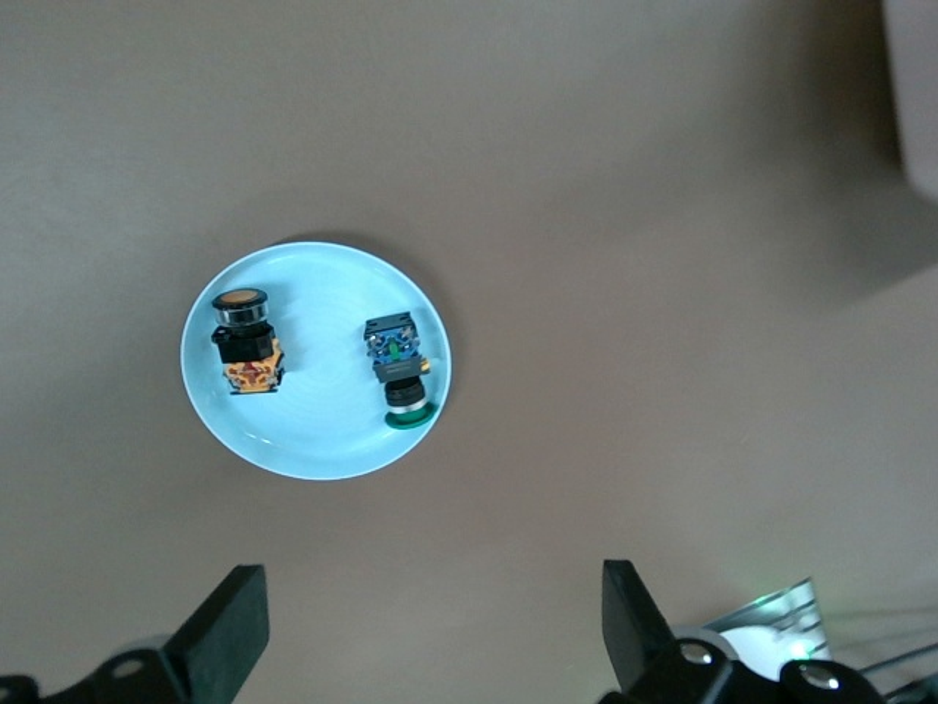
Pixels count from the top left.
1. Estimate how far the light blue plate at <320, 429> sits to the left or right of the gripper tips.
Left 10.8 cm
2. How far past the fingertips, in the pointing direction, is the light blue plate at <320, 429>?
27.3 cm
